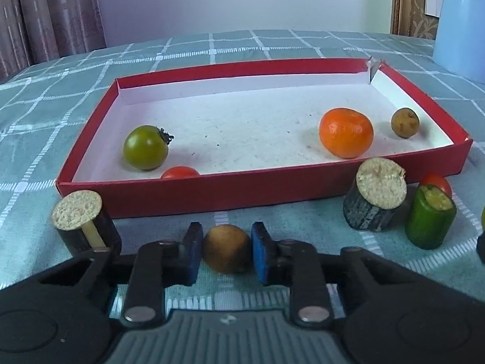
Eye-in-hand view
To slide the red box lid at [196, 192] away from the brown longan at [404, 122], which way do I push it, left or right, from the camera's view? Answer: left
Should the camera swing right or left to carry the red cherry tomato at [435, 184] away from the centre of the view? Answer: left
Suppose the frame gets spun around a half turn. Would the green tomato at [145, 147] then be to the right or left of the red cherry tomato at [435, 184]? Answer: right
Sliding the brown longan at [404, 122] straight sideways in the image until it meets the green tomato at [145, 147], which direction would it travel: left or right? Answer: left
